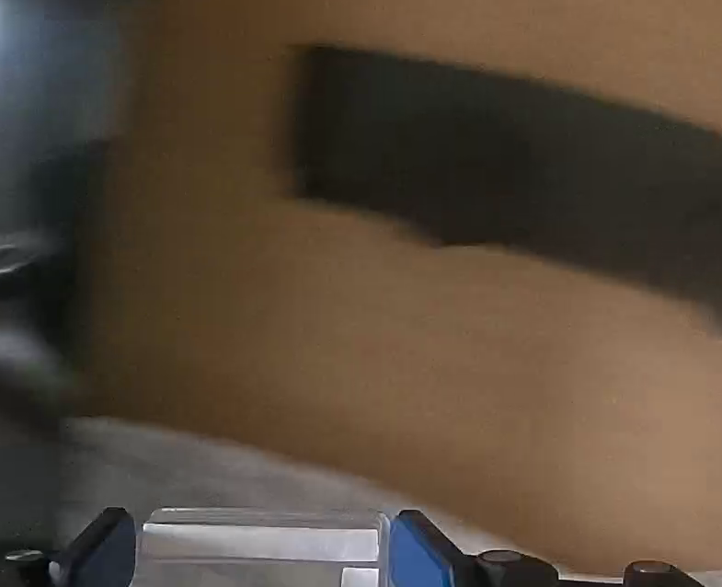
Could you estimate how far the spot at [435, 339] is from the camera?
roughly 342 mm
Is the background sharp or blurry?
The background is blurry, as if the camera was moving.
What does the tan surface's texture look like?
It looks smooth and plain, with faint soft streaks.
depth of the long black bar at [619, 201]
roughly 301 mm
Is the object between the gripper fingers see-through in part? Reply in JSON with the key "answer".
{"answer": "yes"}
